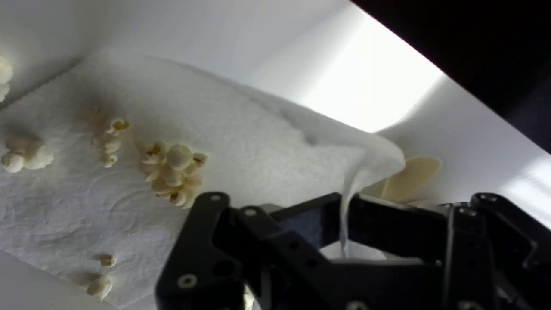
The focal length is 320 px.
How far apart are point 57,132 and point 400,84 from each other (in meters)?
0.198

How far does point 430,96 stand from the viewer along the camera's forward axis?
205 mm

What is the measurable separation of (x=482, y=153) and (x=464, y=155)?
0.016 meters

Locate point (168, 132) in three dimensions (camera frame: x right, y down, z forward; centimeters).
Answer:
(-6.3, -1.4, 18.1)

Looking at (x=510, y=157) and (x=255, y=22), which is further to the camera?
(x=510, y=157)

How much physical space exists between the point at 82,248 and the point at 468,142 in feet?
0.941

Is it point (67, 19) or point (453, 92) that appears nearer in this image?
point (67, 19)

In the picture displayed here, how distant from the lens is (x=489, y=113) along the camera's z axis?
224 millimetres

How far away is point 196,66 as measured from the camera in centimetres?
16.3

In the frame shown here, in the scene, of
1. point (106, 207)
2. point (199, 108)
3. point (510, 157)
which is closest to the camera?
point (199, 108)

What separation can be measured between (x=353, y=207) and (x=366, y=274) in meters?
0.060

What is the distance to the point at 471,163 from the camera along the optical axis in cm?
25.6

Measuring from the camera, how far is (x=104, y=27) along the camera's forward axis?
144mm

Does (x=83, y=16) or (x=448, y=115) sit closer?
(x=83, y=16)

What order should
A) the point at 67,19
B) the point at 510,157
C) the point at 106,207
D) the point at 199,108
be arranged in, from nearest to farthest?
the point at 67,19
the point at 199,108
the point at 106,207
the point at 510,157

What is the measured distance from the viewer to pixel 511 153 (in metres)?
0.258

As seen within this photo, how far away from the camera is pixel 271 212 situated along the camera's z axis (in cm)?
12.6

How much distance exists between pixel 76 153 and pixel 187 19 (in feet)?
0.331

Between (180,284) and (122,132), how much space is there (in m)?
0.121

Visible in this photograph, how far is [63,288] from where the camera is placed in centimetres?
22.7

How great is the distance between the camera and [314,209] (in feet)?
0.438

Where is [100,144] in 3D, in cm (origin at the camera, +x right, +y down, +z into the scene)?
(-10.1, -0.7, 17.9)

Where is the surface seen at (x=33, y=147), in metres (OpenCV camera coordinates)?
(-0.129, -0.005, 0.167)
